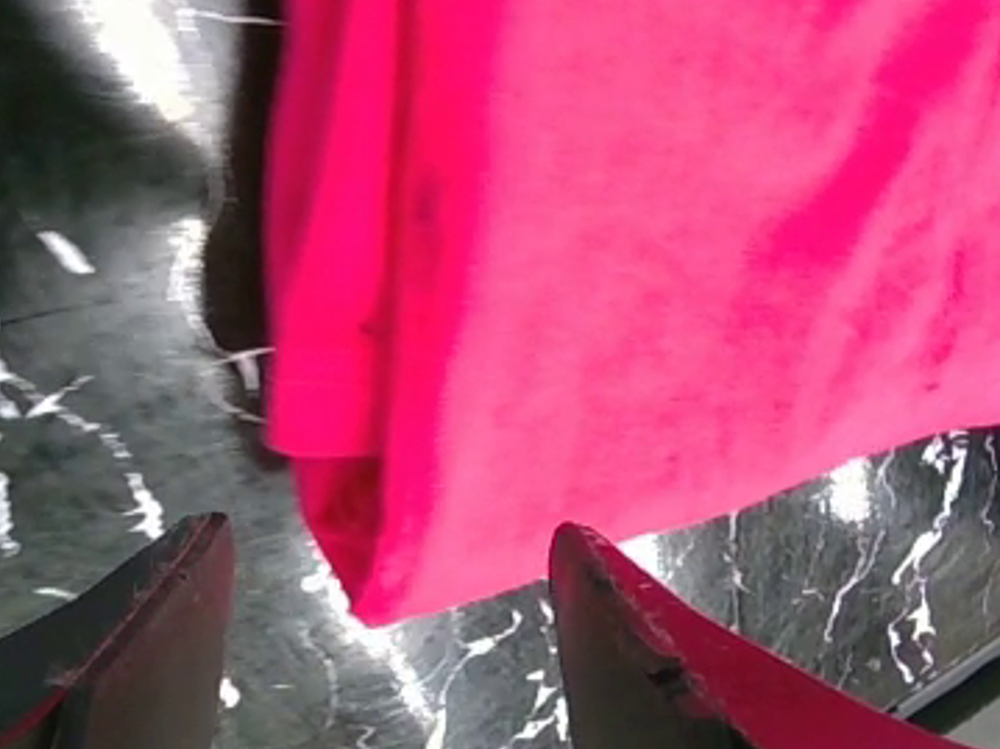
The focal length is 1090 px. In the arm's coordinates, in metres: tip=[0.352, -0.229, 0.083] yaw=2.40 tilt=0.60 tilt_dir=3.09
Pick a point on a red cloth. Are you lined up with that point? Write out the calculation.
Red cloth: pixel (745, 93)
Spot straight below the gripper: (267, 406)
Offset right in the picture ≈ 0.089 m
Offset up in the picture ≈ 0.046 m
Picture right, in the arm's axes = (cos(yaw), sin(yaw)) = (cos(2.40), sin(2.40)) = (-0.737, 0.675)
Picture up, in the arm's axes = (-sin(yaw), cos(yaw)) = (-0.675, -0.737)
Move = offset right × picture right + offset up × picture up = 0.089 × (-0.737, 0.675) + 0.046 × (-0.675, -0.737) = (-0.097, 0.026) m
Target = tip + move = (0.352, -0.229) + (-0.097, 0.026) = (0.255, -0.203) m
Length of the move = √((-0.097)² + 0.026²) = 0.100 m
Lined up (within 0.02 m)? 0.100 ≥ 0.02, so no
